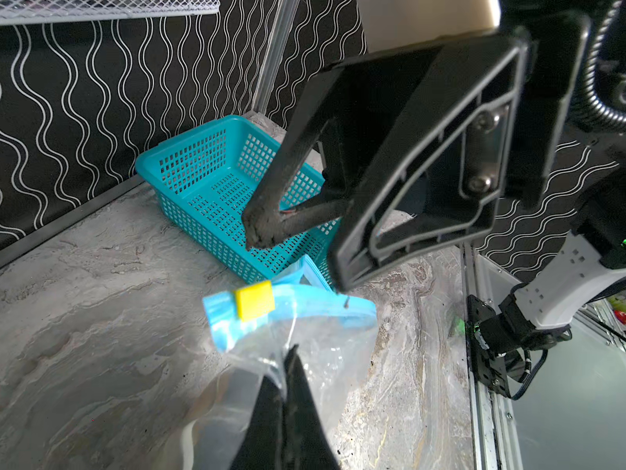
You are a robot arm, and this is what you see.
1. Depth to the surface at (216,148), please. I need it in centimetres. Round it. Number only.
51
2. As seen in the photo, which lies farther from the camera: the surface at (371,169) or the surface at (447,226)?
surface at (447,226)
3. Please report the distance between the lens and the surface at (230,207). I need it in centimetres. Round it. Number only.
51
4. What's the distance from my viewpoint to the surface at (475,175)? I need it in centimetres. Round it. Number only.
10
5. Depth check: is the surface at (473,425) in front of the surface at (425,137) from the camera's point of view? Answer yes or no.
no
6. Estimate the true distance between the surface at (216,148) and the surface at (473,425). I need it in centimetres. Round it. Number only.
66
